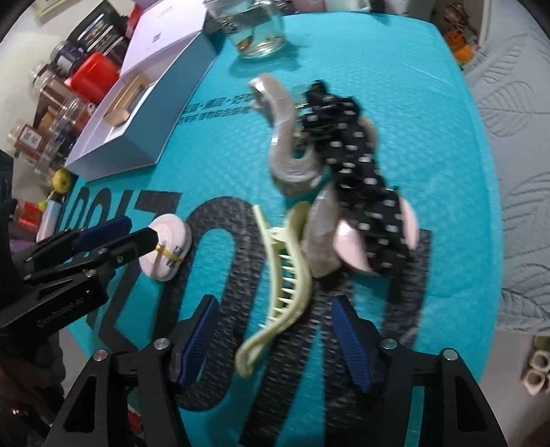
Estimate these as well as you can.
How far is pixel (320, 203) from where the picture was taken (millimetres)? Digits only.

110

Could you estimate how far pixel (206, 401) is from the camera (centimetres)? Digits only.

11.6

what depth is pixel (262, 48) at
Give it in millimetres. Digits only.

228

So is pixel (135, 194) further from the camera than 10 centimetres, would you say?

yep

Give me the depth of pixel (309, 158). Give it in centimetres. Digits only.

10.9

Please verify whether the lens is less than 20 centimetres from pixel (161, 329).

yep

